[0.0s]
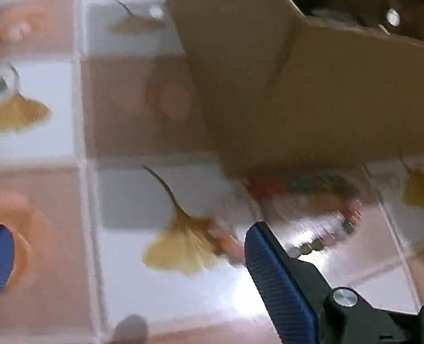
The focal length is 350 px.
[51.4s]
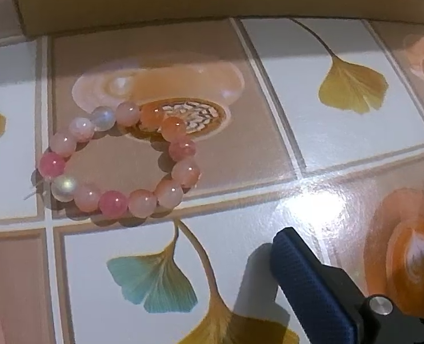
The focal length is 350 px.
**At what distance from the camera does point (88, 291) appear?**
approx. 106 millimeters

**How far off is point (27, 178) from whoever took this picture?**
approx. 118 millimeters

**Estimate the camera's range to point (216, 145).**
approx. 140 millimeters

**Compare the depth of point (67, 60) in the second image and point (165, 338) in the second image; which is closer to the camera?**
point (165, 338) in the second image

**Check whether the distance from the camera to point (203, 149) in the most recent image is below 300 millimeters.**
yes

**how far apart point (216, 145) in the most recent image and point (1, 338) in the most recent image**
approx. 108 millimeters

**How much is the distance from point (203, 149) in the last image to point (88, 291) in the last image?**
approx. 69 millimeters

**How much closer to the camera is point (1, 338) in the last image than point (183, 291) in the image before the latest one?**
77 millimeters

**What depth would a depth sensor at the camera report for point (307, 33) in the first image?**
approx. 126 millimeters

